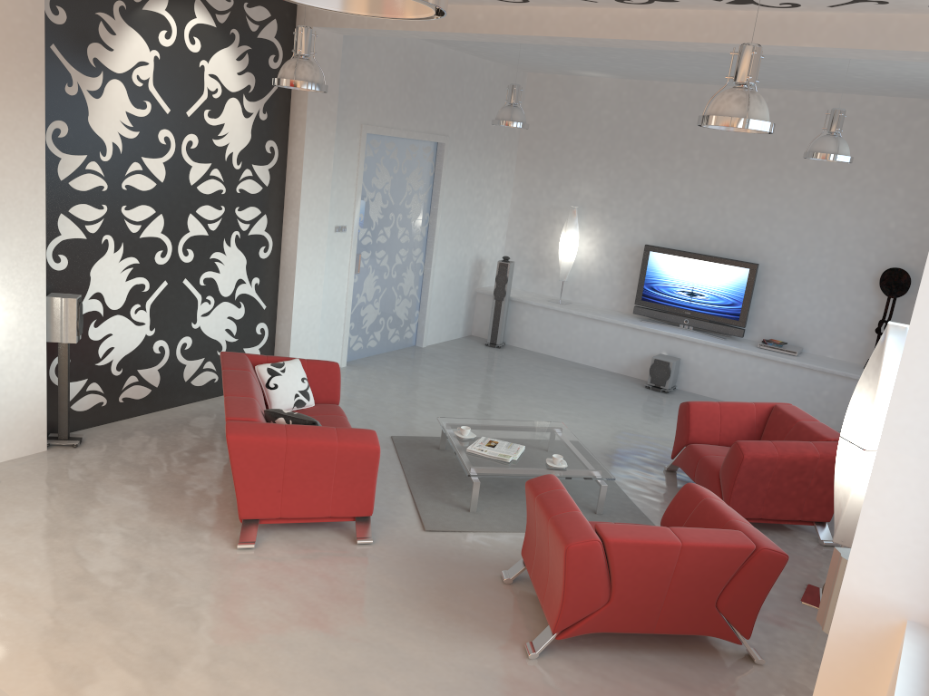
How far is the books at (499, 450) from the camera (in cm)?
601.0
